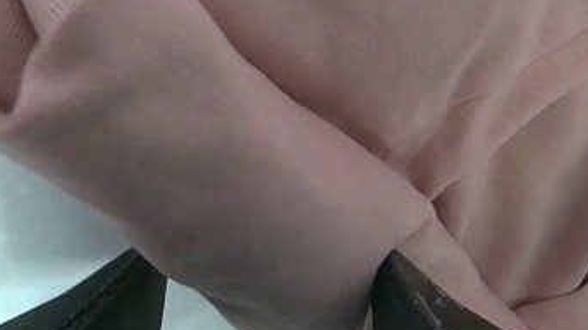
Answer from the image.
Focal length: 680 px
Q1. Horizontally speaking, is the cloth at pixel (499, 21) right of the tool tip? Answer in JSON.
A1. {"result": true}

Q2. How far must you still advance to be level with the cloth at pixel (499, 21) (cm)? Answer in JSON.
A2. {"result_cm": 3.2}

